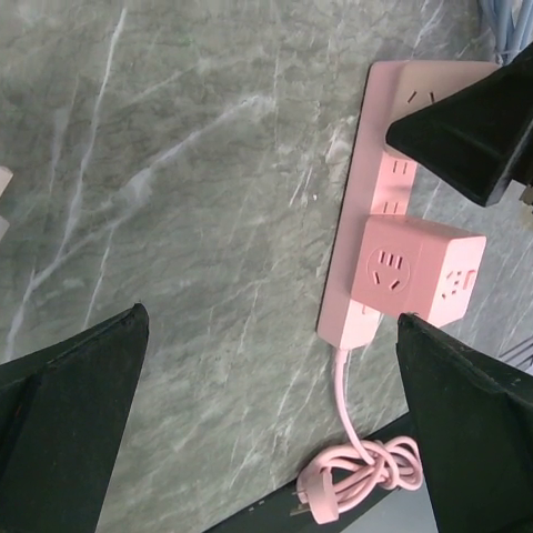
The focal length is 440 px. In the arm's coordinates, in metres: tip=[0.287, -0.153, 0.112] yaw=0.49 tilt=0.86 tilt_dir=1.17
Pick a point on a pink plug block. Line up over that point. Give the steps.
Pink plug block: at (419, 263)
Going straight down, the gripper lands at: (142, 247)
Error right in the image ≈ 0.138 m
Error up in the image ≈ -0.022 m
Image right, in the arm's axes = (cos(yaw), sin(yaw)) = (cos(0.49), sin(0.49)) = (0.882, 0.471)
Image up, in the arm's axes = (-sin(yaw), cos(yaw)) = (-0.471, 0.882)
Move = error right × image right + error up × image up = 0.138 × (0.882, 0.471) + (-0.022) × (-0.471, 0.882) = (0.132, 0.046) m
Target = tip + move = (0.287, -0.153) + (0.132, 0.046) = (0.419, -0.107) m
Distance to move = √(0.132² + 0.046²) = 0.140 m
Lined up already (within 0.02 m)? 0.140 ≥ 0.02, so no
